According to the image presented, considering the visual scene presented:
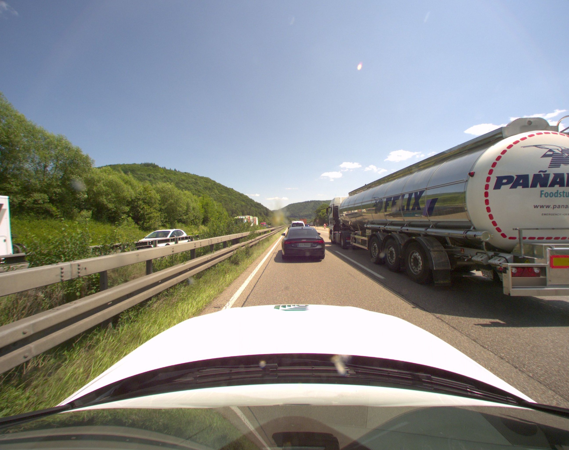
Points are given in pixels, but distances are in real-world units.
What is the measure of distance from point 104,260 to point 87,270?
257 millimetres

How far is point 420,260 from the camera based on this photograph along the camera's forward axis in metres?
5.34

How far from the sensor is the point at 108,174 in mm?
31898

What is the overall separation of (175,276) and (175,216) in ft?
158

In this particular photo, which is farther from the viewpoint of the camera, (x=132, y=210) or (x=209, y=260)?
(x=132, y=210)

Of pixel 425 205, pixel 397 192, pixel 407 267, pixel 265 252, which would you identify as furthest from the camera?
pixel 265 252

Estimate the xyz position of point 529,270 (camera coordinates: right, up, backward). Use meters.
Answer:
(3.35, -0.65, -2.96)

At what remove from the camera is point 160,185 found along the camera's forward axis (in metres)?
42.9

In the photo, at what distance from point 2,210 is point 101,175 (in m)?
26.2

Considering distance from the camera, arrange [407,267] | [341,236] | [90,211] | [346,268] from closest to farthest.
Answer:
[407,267] < [346,268] < [341,236] < [90,211]

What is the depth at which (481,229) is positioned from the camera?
151 inches

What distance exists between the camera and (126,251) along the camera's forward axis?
145 inches

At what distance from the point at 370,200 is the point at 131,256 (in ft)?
27.0

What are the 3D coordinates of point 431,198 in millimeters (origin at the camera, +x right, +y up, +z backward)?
(3294, 577, -4905)

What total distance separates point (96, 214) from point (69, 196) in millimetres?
6151

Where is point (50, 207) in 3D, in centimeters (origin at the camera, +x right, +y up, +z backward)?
(-1079, 72, -963)

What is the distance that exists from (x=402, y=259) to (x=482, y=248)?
1.75m

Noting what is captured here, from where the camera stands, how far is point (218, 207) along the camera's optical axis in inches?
2913

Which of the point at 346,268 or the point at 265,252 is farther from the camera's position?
the point at 265,252

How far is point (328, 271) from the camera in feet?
22.0

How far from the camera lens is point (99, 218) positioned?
99.9 ft

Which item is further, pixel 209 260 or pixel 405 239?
pixel 405 239

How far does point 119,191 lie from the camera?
31.7m
